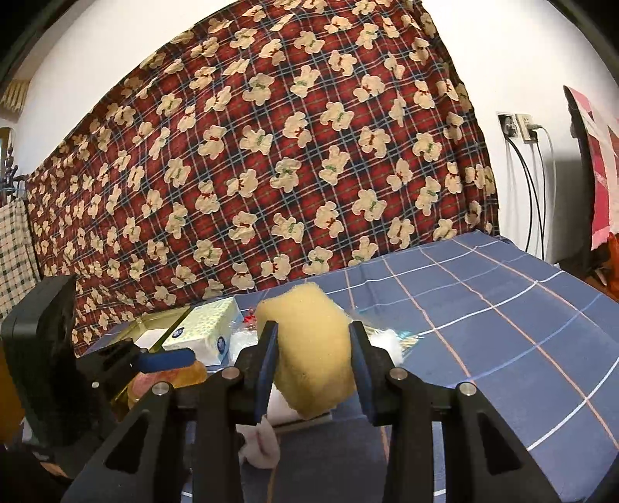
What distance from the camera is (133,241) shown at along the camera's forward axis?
50.0cm

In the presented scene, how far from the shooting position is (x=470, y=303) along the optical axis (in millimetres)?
266

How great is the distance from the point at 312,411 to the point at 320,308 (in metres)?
0.057

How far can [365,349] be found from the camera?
0.094m

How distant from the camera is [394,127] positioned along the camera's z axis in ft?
1.398

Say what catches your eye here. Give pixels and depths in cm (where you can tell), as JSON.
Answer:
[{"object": "tabletop", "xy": [503, 310], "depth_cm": 22.3}, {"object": "white wall", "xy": [503, 58]}, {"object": "bear-print plaid blanket", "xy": [271, 163], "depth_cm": 46.4}, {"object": "wall socket", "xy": [520, 126]}]

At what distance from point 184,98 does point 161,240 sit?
369 mm

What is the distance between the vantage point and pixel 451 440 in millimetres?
52

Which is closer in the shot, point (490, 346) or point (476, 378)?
point (476, 378)

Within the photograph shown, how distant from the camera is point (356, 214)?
50.9cm

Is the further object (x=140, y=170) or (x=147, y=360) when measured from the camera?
(x=140, y=170)

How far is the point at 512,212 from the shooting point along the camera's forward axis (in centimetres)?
48.2

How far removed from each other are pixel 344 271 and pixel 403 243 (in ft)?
0.514

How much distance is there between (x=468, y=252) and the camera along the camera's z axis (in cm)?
40.1

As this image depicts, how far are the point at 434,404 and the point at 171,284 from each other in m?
0.643

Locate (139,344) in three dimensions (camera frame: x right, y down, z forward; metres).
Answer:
(-0.390, 0.175, 0.412)

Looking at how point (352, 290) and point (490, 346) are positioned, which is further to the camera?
point (352, 290)

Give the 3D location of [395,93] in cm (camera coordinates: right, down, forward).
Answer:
(18.3, -38.1, 39.8)
